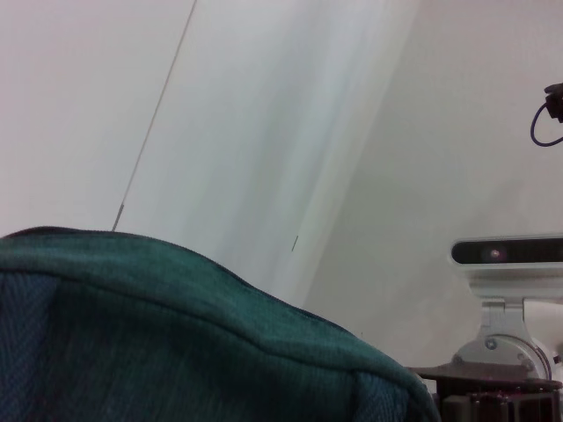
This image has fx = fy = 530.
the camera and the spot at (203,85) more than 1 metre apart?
no

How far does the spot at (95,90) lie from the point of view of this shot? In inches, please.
Close to 19.0 inches.

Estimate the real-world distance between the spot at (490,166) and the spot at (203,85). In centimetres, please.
It comes to 97.8 centimetres.

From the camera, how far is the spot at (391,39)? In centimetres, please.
126.1 centimetres, roughly.

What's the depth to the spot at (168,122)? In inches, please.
Close to 23.5 inches.

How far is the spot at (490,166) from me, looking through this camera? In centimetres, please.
About 137.7 centimetres.

